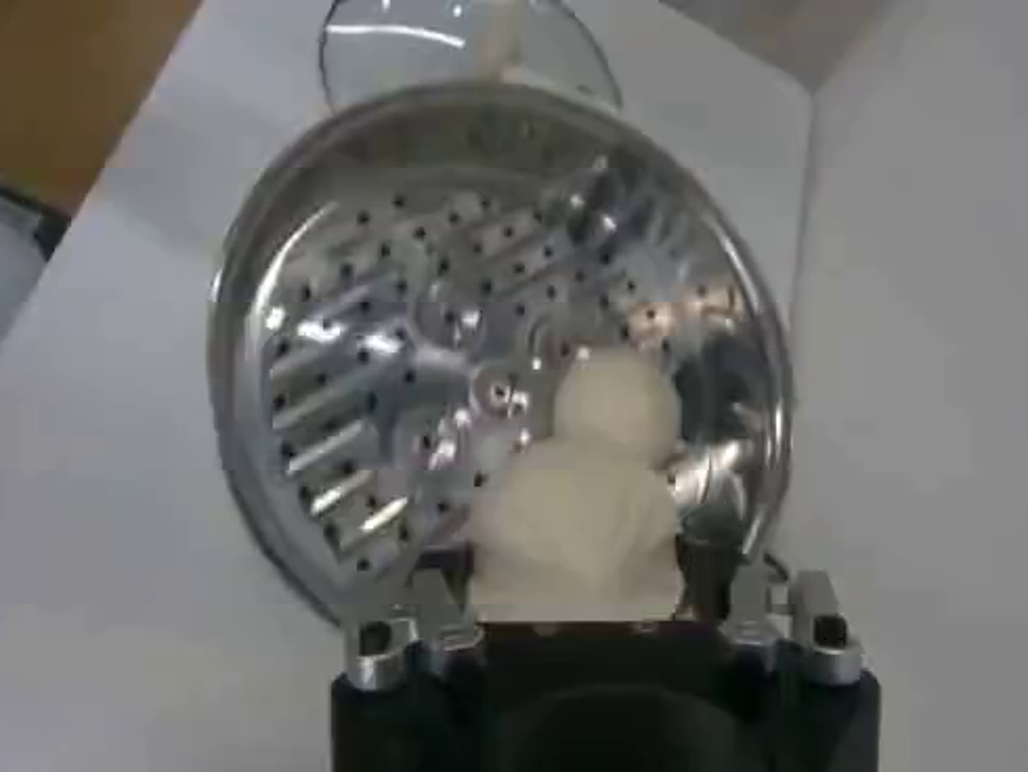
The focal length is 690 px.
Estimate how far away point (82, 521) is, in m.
0.423
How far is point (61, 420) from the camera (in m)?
0.435
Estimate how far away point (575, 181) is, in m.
0.425
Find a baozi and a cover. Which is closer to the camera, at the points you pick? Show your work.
Baozi: at (575, 529), depth ~ 19.8 cm
Cover: at (468, 38), depth ~ 63.2 cm
Depths: 19.8 < 63.2
Answer: baozi
